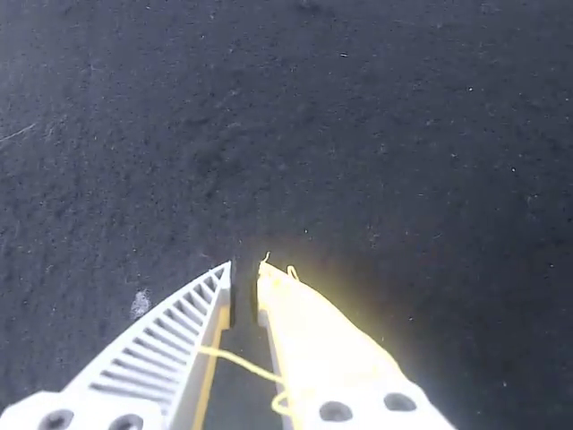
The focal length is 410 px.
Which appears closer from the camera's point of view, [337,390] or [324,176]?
[337,390]

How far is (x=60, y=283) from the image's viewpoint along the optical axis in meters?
0.204

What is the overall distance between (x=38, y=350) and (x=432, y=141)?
21.6 cm

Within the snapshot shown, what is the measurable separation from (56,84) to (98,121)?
54mm

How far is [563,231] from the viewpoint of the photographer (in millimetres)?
177

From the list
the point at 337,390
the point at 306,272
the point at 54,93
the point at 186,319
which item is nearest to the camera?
the point at 337,390

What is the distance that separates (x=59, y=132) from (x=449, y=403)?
0.839ft

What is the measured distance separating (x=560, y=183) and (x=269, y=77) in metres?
0.163

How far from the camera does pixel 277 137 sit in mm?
226

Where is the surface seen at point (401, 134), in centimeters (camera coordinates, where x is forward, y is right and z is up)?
(21.4, 6.6, 4.0)

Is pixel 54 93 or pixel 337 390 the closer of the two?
pixel 337 390

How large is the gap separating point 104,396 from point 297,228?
5.07 inches

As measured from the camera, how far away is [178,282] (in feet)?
0.634

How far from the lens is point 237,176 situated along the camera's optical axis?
0.714ft

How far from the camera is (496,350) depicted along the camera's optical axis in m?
0.159

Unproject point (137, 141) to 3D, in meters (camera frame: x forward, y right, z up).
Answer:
(0.241, -0.082, 0.041)

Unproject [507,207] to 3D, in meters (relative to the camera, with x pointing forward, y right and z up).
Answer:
(0.186, 0.105, 0.002)

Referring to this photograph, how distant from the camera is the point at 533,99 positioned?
0.696 feet

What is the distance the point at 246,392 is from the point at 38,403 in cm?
10.5

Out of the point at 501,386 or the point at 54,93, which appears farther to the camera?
the point at 54,93

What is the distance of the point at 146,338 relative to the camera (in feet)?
0.320

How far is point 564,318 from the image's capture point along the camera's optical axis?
0.160 meters

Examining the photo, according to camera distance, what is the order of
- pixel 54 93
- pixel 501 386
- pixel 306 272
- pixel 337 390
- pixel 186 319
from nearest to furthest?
pixel 337 390 < pixel 186 319 < pixel 501 386 < pixel 306 272 < pixel 54 93
